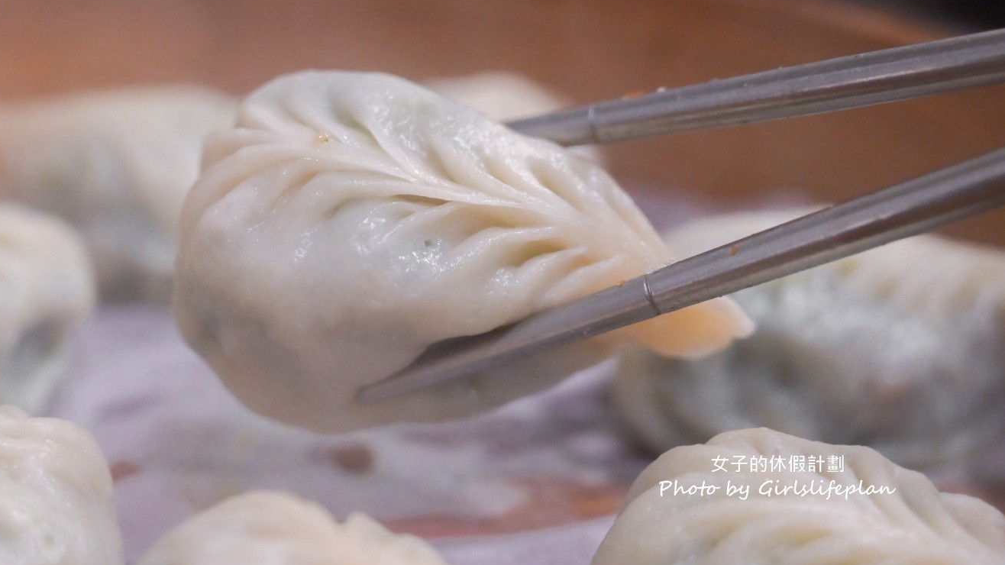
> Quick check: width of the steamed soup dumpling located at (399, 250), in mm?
41 mm
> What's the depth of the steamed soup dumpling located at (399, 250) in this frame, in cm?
21.1 cm
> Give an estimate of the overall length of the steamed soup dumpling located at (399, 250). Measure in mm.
68 mm
